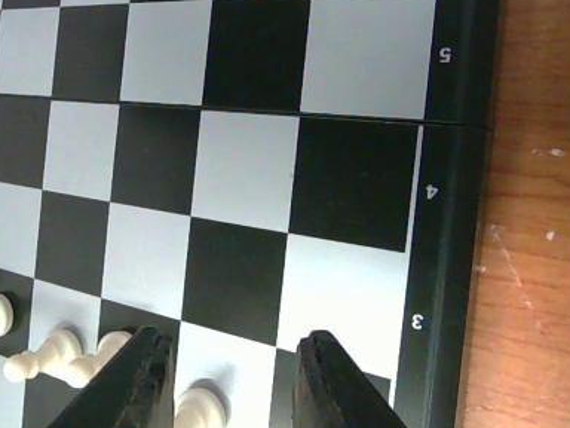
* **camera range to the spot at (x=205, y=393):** 17 centimetres.
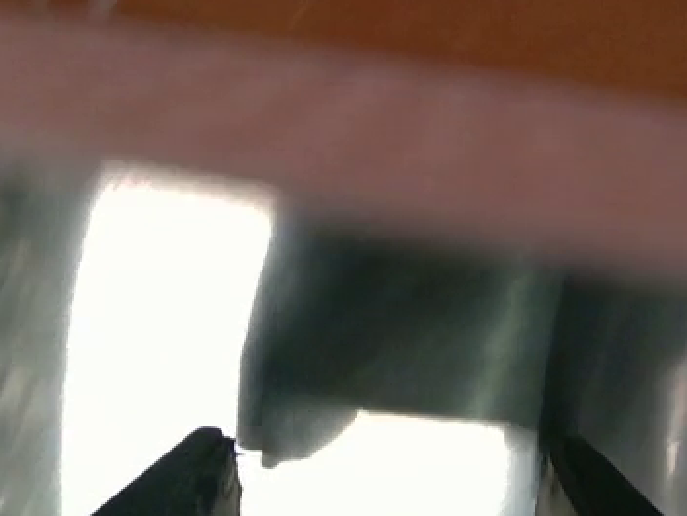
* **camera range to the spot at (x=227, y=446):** 9 centimetres.
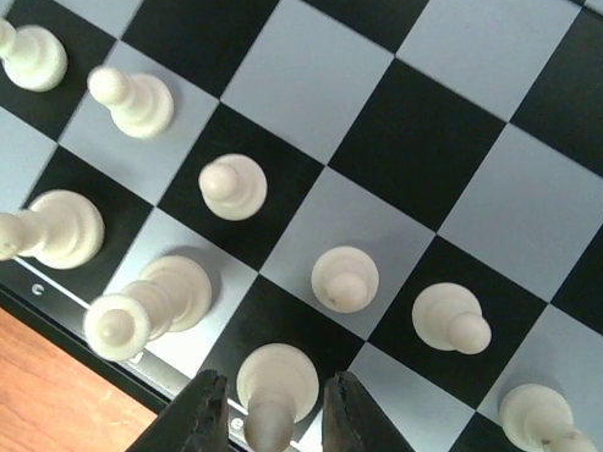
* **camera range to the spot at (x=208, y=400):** 7 centimetres.
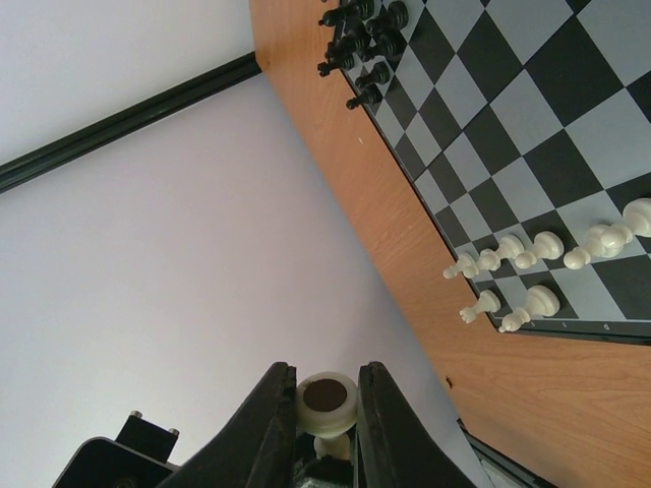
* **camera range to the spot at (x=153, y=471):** 15 centimetres.
